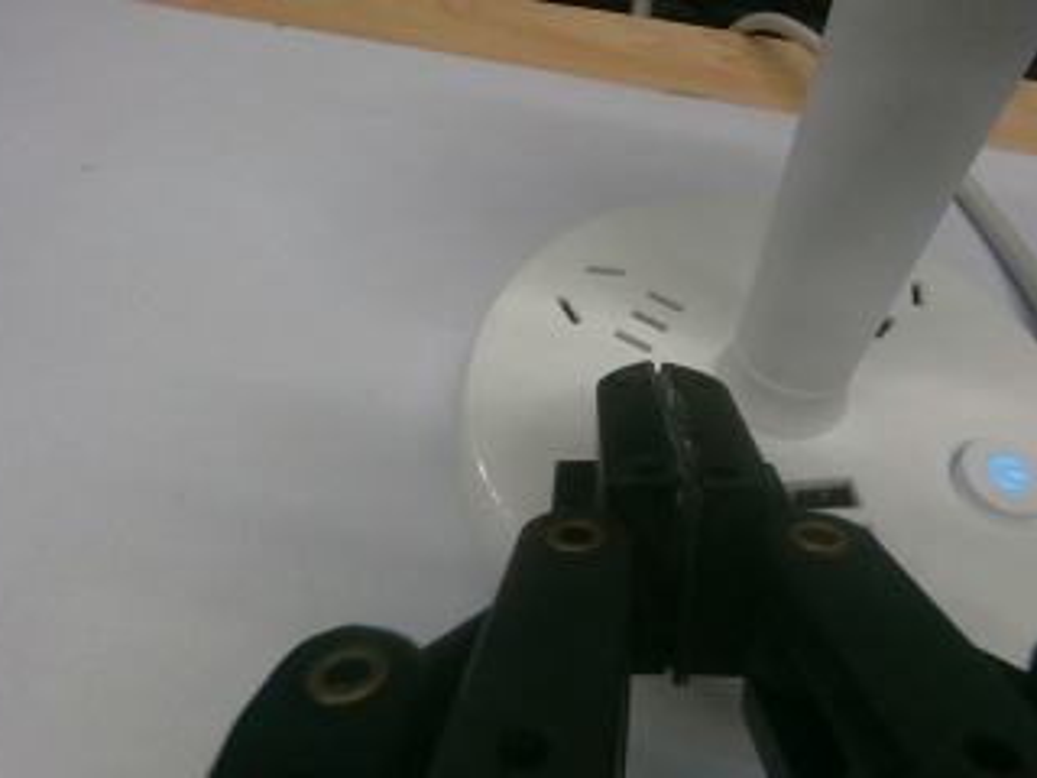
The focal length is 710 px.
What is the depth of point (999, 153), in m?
0.24
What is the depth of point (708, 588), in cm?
7.7
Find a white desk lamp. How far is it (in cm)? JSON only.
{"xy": [902, 397], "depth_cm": 13.1}
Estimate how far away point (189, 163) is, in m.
0.21
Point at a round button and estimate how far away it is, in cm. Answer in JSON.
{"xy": [1002, 481], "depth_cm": 11.9}
